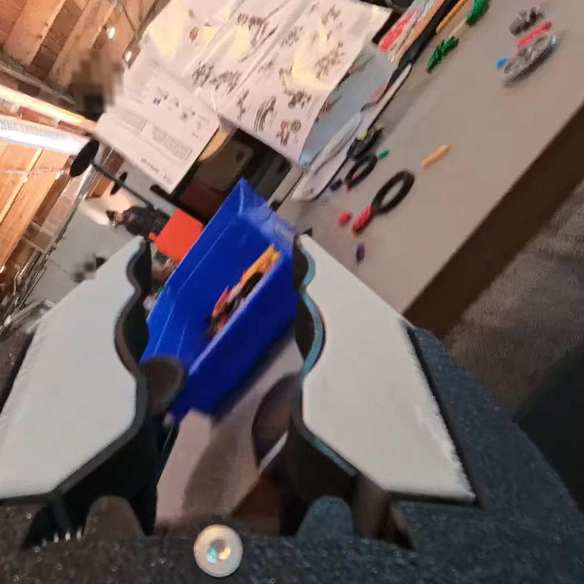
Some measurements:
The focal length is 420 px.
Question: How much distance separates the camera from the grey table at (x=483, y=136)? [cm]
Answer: approximately 31.8 cm

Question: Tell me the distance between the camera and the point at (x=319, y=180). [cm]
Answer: approximately 64.4 cm

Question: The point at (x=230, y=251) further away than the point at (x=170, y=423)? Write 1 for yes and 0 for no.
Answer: 1

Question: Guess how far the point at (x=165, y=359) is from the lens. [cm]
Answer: approximately 35.3 cm

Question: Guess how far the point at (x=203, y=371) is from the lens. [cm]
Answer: approximately 38.9 cm

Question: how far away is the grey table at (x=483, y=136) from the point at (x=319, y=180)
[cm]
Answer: approximately 34.6 cm

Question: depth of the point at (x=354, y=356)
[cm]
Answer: approximately 8.9 cm

